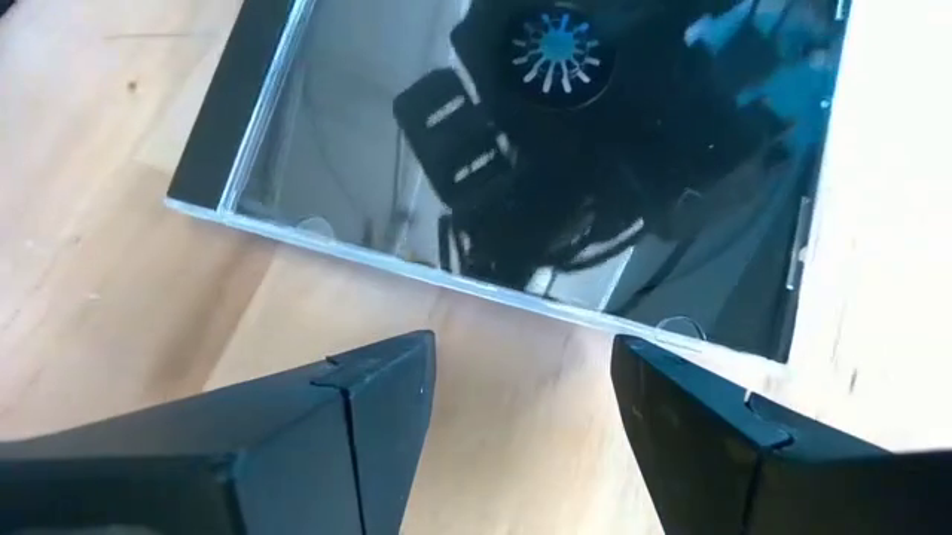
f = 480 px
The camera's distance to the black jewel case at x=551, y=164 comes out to 12.9 cm.
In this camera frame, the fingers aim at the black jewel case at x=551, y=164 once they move up.
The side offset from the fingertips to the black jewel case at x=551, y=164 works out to 0.7 cm to the right.
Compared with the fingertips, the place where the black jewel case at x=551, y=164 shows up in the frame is higher.
